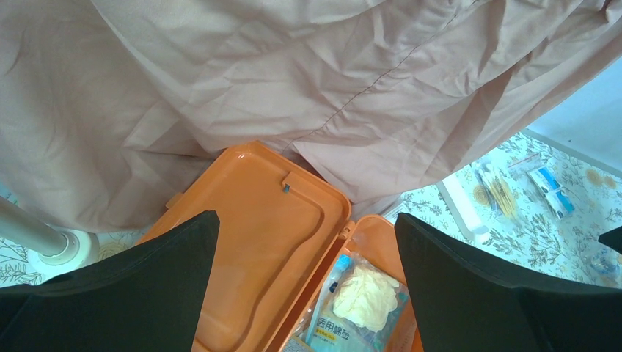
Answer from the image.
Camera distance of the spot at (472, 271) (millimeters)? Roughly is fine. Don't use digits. eighty-one millimetres
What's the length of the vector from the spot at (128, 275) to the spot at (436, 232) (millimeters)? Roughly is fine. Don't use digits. ninety-eight millimetres
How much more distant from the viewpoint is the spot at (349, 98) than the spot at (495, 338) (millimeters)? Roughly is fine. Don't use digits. one hundred ninety-four millimetres
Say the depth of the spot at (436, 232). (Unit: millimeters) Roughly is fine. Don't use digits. one hundred fifteen millimetres
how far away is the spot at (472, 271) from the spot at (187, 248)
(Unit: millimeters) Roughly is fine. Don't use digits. ninety-one millimetres
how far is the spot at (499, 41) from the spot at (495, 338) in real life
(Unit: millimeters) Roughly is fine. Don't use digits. two hundred seven millimetres
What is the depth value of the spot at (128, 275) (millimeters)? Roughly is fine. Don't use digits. seventy-seven millimetres
